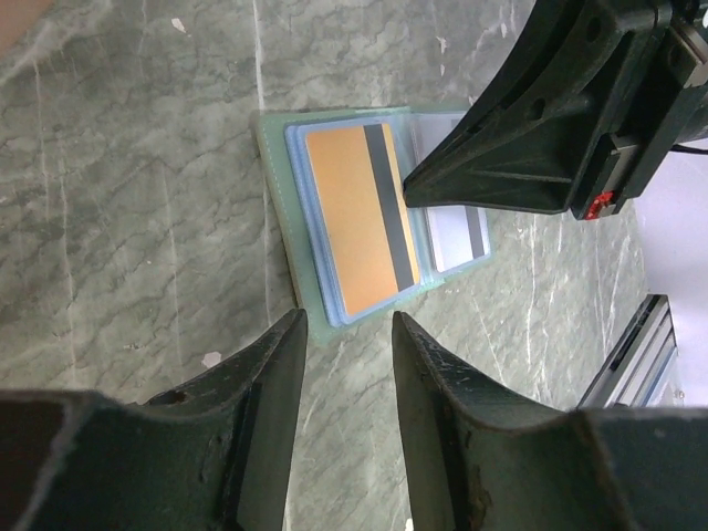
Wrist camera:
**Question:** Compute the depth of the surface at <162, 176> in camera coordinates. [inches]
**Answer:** 6.4 in.

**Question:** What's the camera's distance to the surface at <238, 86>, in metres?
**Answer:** 0.181 m.

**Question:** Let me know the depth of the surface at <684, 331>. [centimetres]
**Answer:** 55.6 cm.

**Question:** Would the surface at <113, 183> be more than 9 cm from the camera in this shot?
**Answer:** Yes.

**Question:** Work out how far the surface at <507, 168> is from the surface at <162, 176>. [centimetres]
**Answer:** 15.0 cm.

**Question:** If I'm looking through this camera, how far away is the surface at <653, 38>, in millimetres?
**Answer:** 141 mm.

